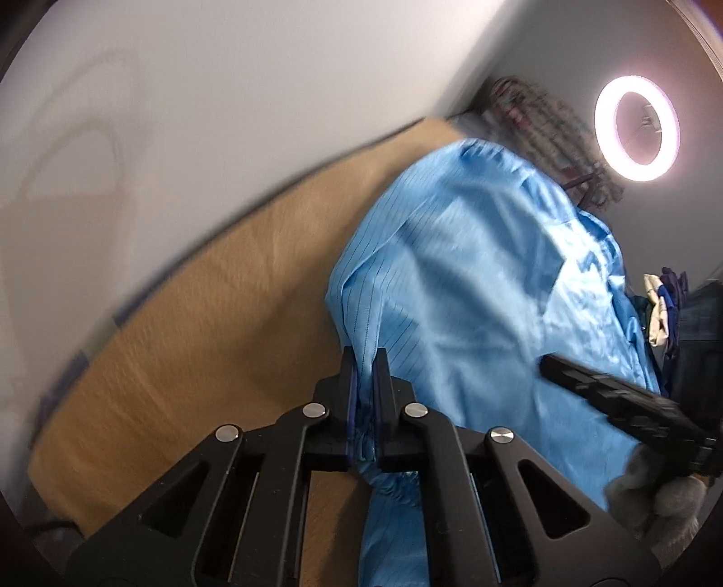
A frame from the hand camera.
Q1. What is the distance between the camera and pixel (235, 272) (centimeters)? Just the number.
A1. 15.0

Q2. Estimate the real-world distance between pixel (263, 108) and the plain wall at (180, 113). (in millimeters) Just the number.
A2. 57

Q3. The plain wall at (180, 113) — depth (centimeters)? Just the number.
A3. 8.4

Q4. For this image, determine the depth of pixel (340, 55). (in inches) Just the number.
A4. 5.5

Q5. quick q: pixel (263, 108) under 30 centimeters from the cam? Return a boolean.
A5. True

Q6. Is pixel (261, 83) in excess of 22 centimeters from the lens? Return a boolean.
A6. False

